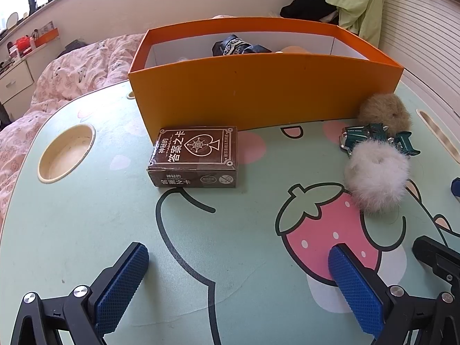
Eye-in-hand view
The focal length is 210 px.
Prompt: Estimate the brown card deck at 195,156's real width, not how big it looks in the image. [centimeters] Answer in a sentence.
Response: That'd be about 5.4 cm.

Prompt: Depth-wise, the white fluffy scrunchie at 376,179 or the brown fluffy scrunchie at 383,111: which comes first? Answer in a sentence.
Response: The white fluffy scrunchie is the nearer one.

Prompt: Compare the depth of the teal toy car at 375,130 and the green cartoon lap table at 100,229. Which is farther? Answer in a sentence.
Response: The teal toy car is the farther one.

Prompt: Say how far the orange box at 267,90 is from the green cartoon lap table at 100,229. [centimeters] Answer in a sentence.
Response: I'd say 14.9 cm.

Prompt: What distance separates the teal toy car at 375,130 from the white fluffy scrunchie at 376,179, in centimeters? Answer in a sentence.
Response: They're about 5.6 cm apart.

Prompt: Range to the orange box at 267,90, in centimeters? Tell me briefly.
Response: Approximately 13.9 cm.

